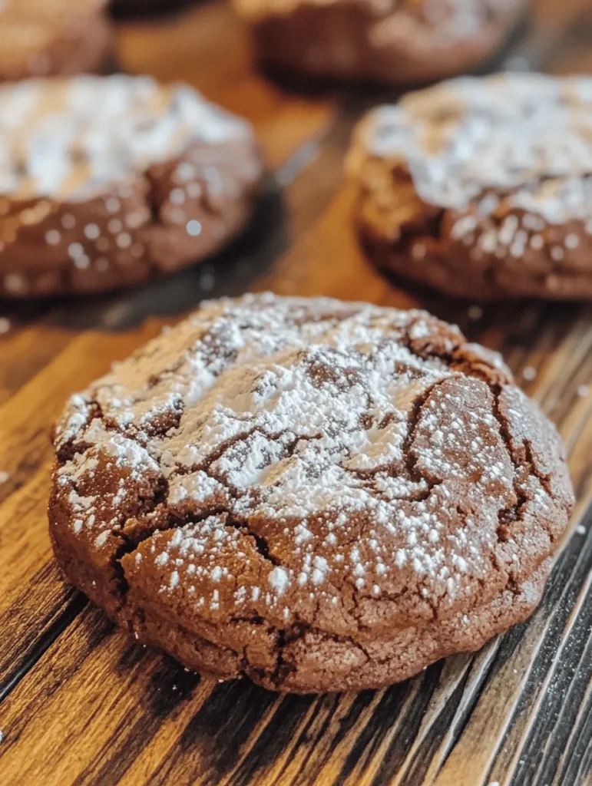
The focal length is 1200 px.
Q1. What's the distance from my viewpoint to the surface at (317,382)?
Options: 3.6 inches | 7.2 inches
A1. 7.2 inches

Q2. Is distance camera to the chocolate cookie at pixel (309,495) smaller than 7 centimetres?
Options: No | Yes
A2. No

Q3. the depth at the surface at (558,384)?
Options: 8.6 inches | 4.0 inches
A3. 8.6 inches

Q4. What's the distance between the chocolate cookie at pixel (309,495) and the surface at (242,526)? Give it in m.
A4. 0.010 metres

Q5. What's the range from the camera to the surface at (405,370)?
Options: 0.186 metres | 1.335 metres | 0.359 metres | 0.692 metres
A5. 0.186 metres

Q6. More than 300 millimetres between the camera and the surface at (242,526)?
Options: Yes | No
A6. No

